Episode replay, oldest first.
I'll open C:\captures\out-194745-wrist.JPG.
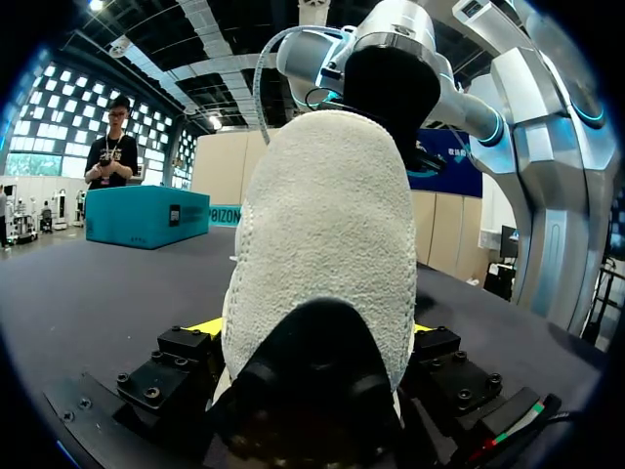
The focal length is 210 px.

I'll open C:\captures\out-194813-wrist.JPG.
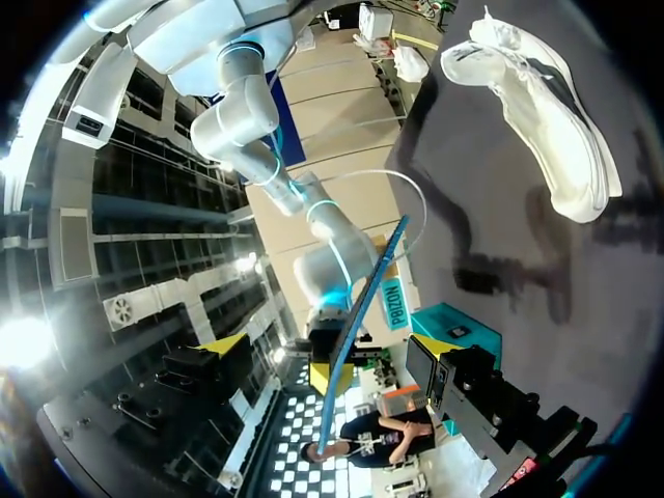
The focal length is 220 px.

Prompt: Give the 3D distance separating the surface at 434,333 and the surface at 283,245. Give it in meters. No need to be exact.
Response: ~1.98 meters

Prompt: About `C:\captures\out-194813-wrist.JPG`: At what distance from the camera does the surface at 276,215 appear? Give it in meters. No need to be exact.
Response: ~2.21 meters

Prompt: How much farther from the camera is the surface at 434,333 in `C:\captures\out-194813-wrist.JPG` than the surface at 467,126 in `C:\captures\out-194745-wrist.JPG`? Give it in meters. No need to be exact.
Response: 0.16 meters

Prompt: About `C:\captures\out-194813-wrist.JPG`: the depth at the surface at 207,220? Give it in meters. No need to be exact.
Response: ~6.06 meters

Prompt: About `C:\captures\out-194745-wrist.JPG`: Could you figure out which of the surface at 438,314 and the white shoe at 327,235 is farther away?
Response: the surface at 438,314

